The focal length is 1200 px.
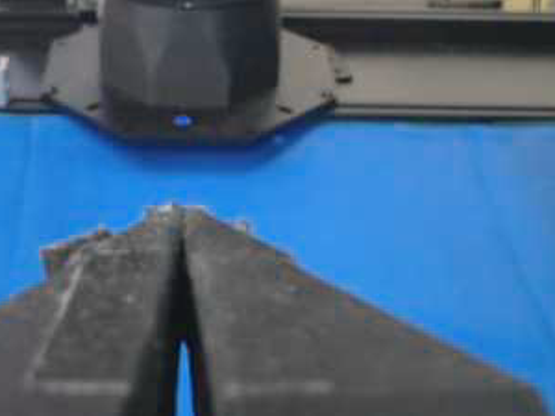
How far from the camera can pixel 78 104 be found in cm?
74.9

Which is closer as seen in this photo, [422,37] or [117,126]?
[117,126]

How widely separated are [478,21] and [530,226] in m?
0.26

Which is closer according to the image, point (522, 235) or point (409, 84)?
point (522, 235)

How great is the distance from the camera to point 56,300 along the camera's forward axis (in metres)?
0.11

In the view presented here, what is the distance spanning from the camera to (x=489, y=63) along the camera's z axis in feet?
2.84

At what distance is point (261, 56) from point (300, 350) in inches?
26.75

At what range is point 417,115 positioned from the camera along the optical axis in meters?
0.79

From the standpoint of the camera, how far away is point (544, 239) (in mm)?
681

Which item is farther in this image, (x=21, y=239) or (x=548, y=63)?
(x=548, y=63)

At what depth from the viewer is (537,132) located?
2.577 ft

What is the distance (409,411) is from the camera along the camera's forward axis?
80 millimetres

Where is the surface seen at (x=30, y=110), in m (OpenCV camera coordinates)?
(-0.159, -0.063, 0.768)

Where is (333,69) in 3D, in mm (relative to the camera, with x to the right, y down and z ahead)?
(39, -96, 835)

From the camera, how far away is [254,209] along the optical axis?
27.12 inches

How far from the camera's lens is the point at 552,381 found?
22.85 inches

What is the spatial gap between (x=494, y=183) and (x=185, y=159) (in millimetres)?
185

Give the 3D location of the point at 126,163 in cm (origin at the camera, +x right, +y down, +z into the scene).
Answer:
(-9.1, -2.7, 72.5)

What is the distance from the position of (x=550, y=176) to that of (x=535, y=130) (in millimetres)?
57

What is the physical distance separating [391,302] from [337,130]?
17.8 centimetres

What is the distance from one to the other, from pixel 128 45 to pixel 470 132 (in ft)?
0.74
